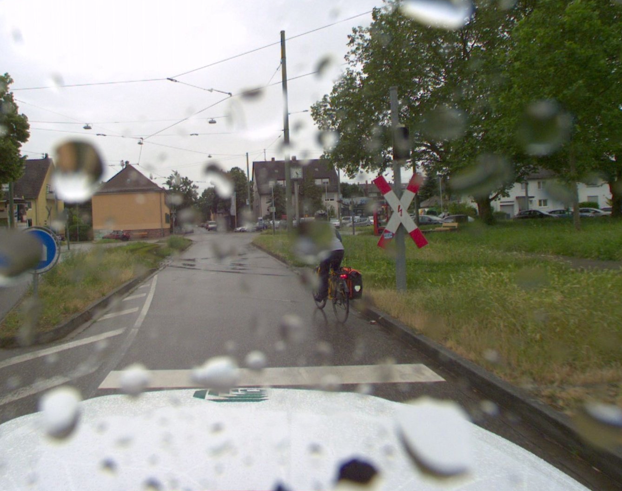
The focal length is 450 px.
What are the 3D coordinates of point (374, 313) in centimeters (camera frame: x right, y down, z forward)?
(87, 100, 725)

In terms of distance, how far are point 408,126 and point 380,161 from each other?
758cm

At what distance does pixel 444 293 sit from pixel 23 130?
1082 inches

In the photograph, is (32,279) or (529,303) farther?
(32,279)

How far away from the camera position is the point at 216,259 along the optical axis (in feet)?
60.6

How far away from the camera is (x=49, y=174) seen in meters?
65.2

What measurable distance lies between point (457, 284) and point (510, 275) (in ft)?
6.65

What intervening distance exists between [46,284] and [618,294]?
10.6m

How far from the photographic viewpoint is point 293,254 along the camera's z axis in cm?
1636

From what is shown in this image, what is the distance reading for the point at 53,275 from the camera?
33.0ft

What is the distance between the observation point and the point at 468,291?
5.99 meters

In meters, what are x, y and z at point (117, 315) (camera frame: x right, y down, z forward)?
(-2.92, 1.03, 6.36)

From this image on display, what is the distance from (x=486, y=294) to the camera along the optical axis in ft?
20.0

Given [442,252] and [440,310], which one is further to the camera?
[442,252]

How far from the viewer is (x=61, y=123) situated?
586 centimetres

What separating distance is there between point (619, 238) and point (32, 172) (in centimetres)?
7223

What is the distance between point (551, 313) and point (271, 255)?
15743 millimetres

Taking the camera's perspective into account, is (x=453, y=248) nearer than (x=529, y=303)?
No

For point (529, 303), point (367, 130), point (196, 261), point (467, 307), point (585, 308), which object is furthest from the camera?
point (367, 130)

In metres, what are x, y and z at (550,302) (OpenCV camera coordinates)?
(2.47, 0.58, 5.50)

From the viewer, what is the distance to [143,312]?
7.45 m

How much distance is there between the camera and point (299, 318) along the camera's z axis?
23.3ft

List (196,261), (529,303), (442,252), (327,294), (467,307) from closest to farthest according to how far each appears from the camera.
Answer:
(529,303) < (467,307) < (327,294) < (442,252) < (196,261)
